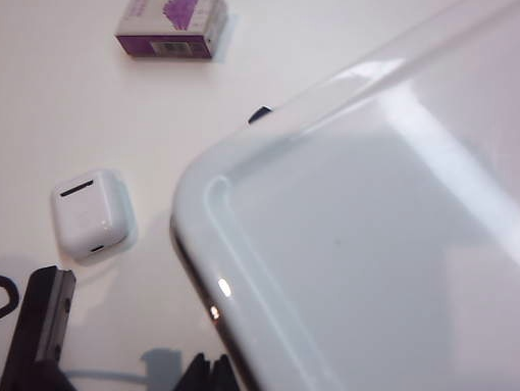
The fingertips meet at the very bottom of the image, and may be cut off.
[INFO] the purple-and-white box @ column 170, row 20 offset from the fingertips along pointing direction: 12.0 inches
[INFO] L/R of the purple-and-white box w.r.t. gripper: left
